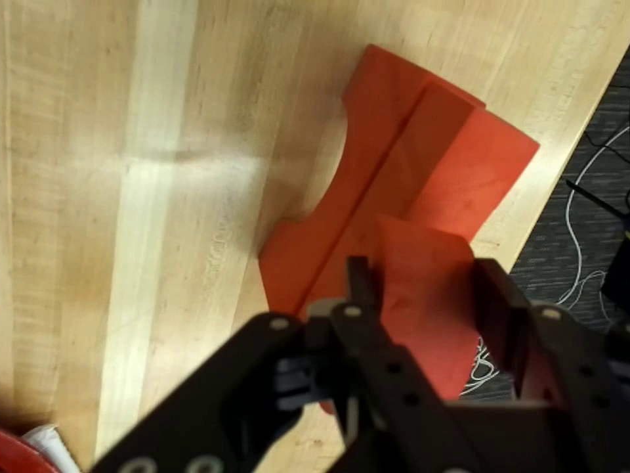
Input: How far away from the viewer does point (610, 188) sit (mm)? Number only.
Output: 1735
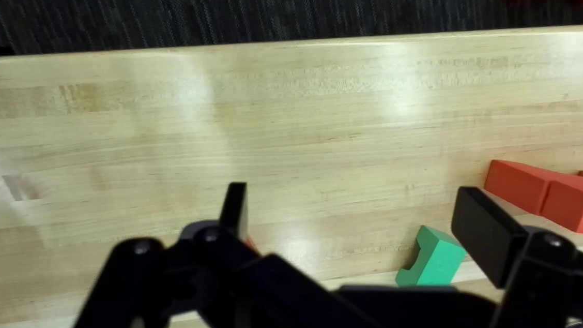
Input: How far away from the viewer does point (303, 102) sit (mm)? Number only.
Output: 369
